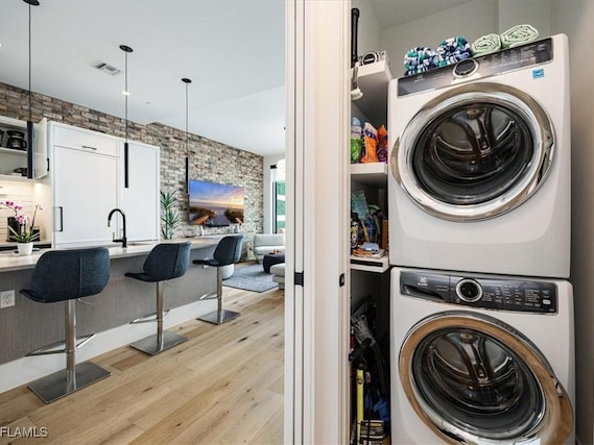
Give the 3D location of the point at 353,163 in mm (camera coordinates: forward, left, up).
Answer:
(1369, -278, 290)

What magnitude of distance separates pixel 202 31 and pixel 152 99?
1864 mm

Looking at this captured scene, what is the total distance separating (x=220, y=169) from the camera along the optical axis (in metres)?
6.89

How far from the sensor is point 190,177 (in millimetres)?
6183

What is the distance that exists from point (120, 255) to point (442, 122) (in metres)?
2.52

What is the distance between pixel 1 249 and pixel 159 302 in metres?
2.20

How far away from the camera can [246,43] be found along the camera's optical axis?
2714 mm

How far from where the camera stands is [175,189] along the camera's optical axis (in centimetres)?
586

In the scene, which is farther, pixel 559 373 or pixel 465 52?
pixel 465 52

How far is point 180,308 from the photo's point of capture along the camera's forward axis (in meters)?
3.23

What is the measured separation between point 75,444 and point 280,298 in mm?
2698

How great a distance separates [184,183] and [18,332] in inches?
168

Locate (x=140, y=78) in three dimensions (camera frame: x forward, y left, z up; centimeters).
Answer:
(341, 183, 169)

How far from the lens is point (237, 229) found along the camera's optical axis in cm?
732

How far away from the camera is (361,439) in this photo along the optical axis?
130 cm

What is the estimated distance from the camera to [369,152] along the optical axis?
1.38 m

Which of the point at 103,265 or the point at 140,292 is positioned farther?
the point at 140,292

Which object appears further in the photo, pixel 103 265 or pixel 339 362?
pixel 103 265

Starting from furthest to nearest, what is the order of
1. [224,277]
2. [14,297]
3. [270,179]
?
[270,179] > [224,277] > [14,297]

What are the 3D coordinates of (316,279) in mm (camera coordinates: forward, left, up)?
(1155, -84, -236)

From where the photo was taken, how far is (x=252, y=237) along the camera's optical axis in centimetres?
766

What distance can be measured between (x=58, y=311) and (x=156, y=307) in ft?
2.65

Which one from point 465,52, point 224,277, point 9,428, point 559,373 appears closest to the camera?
point 559,373
